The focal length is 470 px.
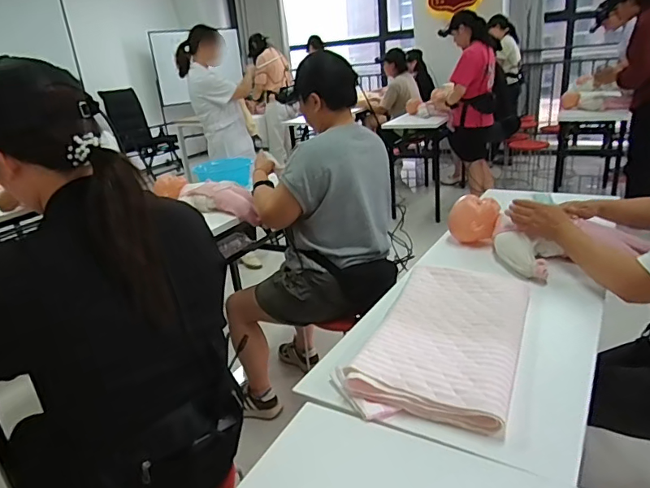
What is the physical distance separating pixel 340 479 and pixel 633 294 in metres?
0.644

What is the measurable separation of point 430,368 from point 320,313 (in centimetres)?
76.2

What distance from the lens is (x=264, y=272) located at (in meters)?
2.951

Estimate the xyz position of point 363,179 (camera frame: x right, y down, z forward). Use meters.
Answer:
(0.116, -0.195, 1.414)

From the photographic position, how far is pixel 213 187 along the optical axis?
5.632 feet

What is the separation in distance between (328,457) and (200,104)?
2527mm

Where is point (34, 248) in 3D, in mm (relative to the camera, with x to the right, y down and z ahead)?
(-424, 7, 685)

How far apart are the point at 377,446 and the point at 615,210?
90.8 centimetres

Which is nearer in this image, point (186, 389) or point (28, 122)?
point (28, 122)

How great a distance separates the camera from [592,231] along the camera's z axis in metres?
1.039

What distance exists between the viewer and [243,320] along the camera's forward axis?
163.7 centimetres

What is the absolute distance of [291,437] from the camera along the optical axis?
2.042 feet

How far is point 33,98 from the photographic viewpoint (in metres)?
0.672

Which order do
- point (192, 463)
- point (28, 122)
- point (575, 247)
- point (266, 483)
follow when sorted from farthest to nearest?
1. point (575, 247)
2. point (192, 463)
3. point (28, 122)
4. point (266, 483)

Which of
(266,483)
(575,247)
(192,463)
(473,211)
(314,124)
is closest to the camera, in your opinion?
(266,483)

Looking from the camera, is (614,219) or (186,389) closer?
(186,389)

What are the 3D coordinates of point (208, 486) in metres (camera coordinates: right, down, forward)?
(-0.193, 0.402, 0.778)

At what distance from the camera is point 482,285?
3.026ft

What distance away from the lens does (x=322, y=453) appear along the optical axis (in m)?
0.610

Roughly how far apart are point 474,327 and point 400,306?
0.467 ft

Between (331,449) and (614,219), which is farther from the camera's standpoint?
(614,219)

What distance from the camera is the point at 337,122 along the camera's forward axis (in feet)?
4.605

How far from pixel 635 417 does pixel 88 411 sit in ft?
3.452
